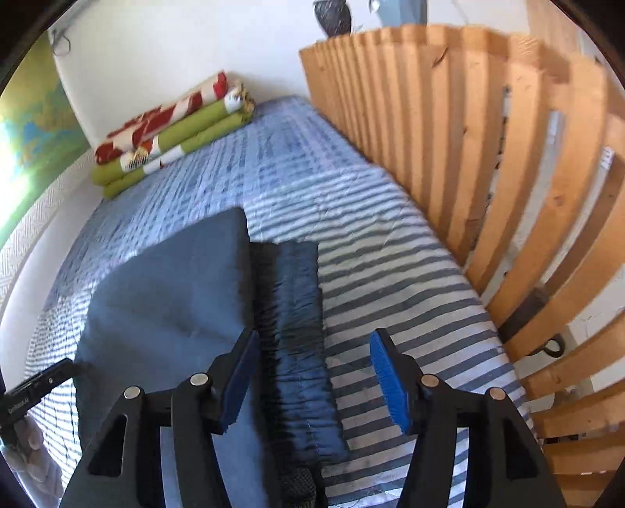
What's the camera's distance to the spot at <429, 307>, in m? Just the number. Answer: 0.204
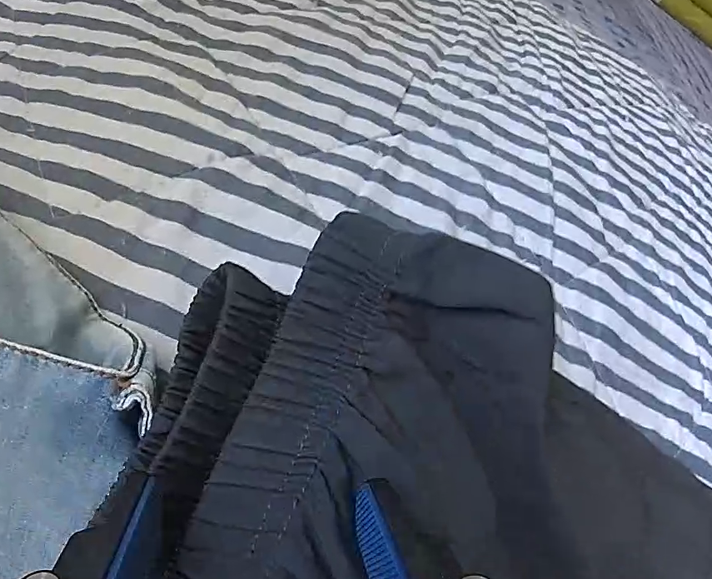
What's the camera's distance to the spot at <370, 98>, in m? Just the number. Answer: 0.241
